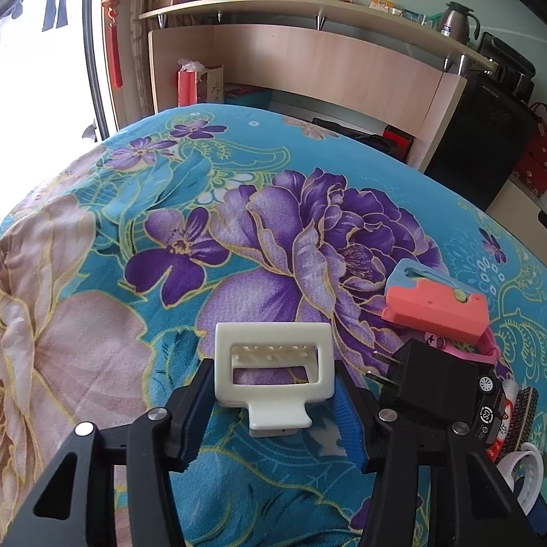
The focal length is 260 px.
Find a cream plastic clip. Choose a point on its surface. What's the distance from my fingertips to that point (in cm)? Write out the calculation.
Where the fingertips would meet: pixel (269, 363), depth ≈ 13.1 cm
Cream plastic clip: pixel (242, 344), depth ≈ 10.7 cm
Ahead = object depth − fingertip depth = 10.7 − 13.1 = -2.4 cm
Right of the fingertips ≈ -1.1 cm
Down from the fingertips ≈ -1.5 cm
Straight-line distance = √(ahead² + right² + down²) = √((-2.4)² + (-1.1)² + (-1.5)²) = 3.0 cm
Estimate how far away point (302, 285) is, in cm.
15.5
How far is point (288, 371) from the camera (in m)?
0.127
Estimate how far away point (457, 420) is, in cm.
9.3
